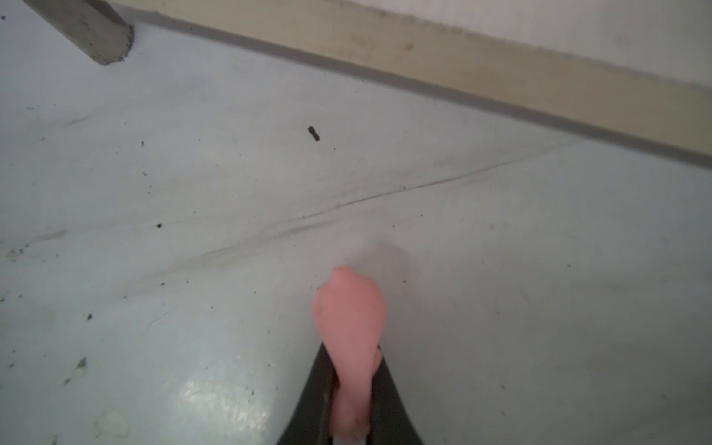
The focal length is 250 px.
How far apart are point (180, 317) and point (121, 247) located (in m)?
0.040

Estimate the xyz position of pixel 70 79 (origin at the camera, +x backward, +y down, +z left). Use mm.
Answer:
(-127, -63, 142)

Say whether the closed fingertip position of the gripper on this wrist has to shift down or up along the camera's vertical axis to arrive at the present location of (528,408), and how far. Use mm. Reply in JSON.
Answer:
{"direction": "down", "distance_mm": 21}

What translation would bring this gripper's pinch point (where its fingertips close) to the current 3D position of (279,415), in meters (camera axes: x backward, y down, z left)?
(-0.001, 0.024, 0.025)

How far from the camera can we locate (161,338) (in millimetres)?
101

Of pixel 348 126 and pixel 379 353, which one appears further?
pixel 348 126

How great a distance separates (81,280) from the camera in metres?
0.106

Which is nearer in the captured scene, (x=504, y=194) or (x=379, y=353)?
(x=379, y=353)

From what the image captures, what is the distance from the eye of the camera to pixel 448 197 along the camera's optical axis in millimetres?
113

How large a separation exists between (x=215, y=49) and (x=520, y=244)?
17.3 centimetres

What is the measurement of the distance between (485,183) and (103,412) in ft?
0.587

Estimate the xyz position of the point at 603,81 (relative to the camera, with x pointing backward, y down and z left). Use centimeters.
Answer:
(-5.5, -2.7, -5.7)

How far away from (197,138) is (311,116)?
5.5cm

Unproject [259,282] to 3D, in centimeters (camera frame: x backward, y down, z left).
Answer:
(-10.5, 2.9, 3.7)

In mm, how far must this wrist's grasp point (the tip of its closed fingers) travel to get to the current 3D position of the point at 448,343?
42

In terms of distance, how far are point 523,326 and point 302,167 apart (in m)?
0.113

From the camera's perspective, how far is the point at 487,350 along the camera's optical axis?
0.100m

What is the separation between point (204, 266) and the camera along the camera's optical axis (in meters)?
0.107

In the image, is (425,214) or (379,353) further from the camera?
(425,214)

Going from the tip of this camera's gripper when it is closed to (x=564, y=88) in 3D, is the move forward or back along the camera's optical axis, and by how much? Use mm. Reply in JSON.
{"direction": "back", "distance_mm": 36}

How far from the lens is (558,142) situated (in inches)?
4.63

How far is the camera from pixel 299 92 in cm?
12.4

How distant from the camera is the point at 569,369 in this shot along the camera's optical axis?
3.85 inches

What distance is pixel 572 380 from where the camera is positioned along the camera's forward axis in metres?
0.097
